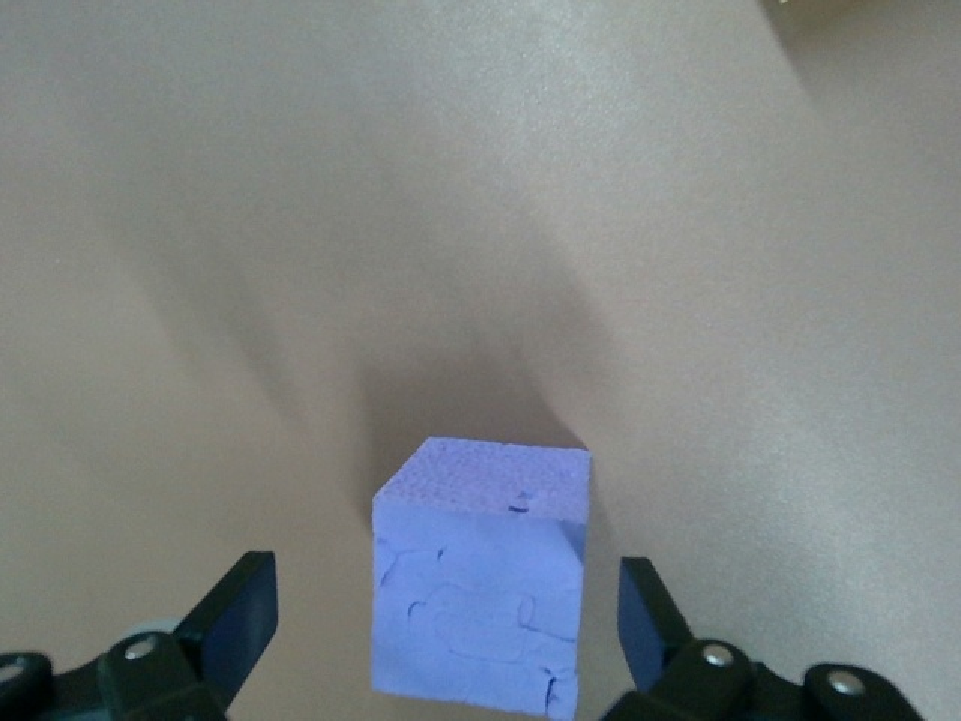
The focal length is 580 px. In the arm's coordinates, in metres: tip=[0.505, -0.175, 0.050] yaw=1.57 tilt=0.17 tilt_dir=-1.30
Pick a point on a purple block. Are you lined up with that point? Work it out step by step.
Purple block: at (481, 585)
Where the gripper would land: (448, 587)
Offset right in the image ≈ 0.010 m
Offset up in the image ≈ 0.003 m
Image right, in the arm's axes = (cos(yaw), sin(yaw)) = (cos(1.57), sin(1.57)) = (0.001, 1.000)
Image up, in the arm's axes = (-sin(yaw), cos(yaw)) = (-1.000, 0.001)
Move = offset right × image right + offset up × image up = 0.010 × (0.001, 1.000) + 0.003 × (-1.000, 0.001) = (-0.003, 0.010) m
Target = tip + move = (0.505, -0.175) + (-0.003, 0.010) = (0.502, -0.165) m
Distance to move = √((-0.003)² + 0.010²) = 0.010 m
Lined up (within 0.02 m)? 0.010 < 0.02, so yes
